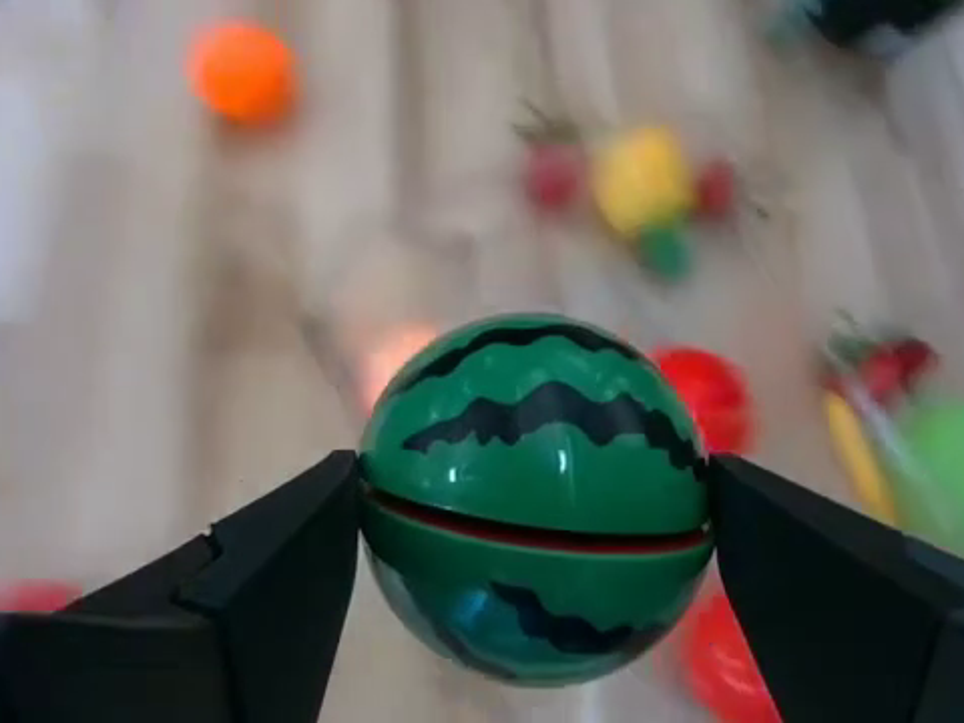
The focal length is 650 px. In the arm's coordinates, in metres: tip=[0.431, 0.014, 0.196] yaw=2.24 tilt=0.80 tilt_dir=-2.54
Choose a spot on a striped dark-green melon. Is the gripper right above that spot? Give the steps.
Striped dark-green melon: at (533, 493)
Where the gripper would land: (533, 481)
Gap right in the picture ≈ -0.003 m
Gap up in the picture ≈ -0.008 m
Picture right, in the arm's axes = (cos(yaw), sin(yaw)) = (cos(2.24), sin(2.24)) = (-0.620, 0.784)
Picture up, in the arm's axes = (-sin(yaw), cos(yaw)) = (-0.784, -0.620)
Move = gap right × picture right + gap up × picture up = -0.003 × (-0.620, 0.784) + (-0.008) × (-0.784, -0.620) = (0.008, 0.003) m
Target = tip + move = (0.431, 0.014) + (0.008, 0.003) = (0.439, 0.017) m
Distance to move = √(0.008² + 0.003²) = 0.009 m
Lined up (within 0.02 m)? 0.009 < 0.02, so yes
